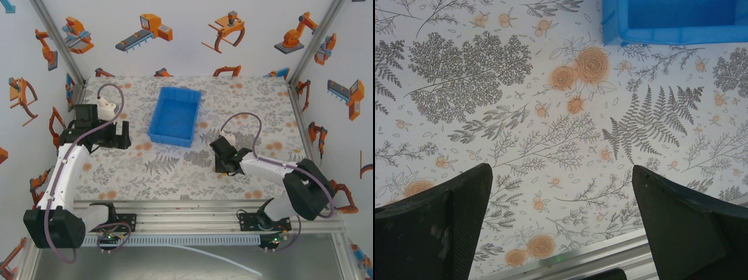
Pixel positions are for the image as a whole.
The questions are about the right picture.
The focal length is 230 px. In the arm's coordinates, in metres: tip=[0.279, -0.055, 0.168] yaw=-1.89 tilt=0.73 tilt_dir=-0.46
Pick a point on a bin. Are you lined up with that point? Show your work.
Bin: at (666, 23)
Going straight down, the gripper lands at: (548, 136)
Gap right in the picture ~ 0.156 m
Gap up in the picture ~ 0.145 m
Picture right, in the arm's axes = (cos(yaw), sin(yaw)) = (cos(-1.89), sin(-1.89)) = (-0.314, -0.949)
Picture up, in the arm's axes = (-sin(yaw), cos(yaw)) = (0.949, -0.314)
Move = gap right * picture right + gap up * picture up = 0.156 * (-0.314, -0.949) + 0.145 * (0.949, -0.314) = (0.089, -0.194) m
Target = tip + move = (0.279, -0.055) + (0.089, -0.194) = (0.368, -0.249) m
Length of the move = sqrt(0.089**2 + (-0.194)**2) = 0.213 m
Lined up (within 0.02 m)? 0.213 >= 0.02, so no
